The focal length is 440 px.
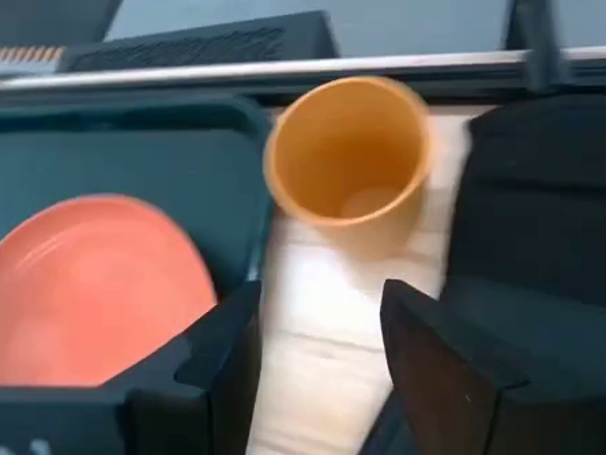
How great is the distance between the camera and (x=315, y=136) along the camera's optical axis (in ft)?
0.850

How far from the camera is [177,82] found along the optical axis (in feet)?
1.289

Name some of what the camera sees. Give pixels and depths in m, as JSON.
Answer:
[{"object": "cup", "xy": [347, 150], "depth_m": 0.278}]

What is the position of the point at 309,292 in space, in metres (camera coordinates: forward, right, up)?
(0.303, 0.004, -0.044)

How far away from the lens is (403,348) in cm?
9.0

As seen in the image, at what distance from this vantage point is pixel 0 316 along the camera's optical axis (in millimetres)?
352

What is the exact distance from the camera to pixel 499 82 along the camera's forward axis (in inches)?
11.82

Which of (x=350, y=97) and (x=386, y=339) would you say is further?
(x=350, y=97)

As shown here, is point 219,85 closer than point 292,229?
No

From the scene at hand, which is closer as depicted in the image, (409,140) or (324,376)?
(409,140)

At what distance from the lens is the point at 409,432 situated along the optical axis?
0.247 metres

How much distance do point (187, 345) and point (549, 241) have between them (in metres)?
0.246

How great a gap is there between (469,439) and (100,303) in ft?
1.090

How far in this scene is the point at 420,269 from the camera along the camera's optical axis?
0.288 meters

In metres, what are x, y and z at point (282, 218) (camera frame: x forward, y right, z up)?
(0.329, -0.016, 0.007)

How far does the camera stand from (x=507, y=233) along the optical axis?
0.877ft

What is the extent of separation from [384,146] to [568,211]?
111 millimetres

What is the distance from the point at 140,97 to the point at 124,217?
12.6 centimetres
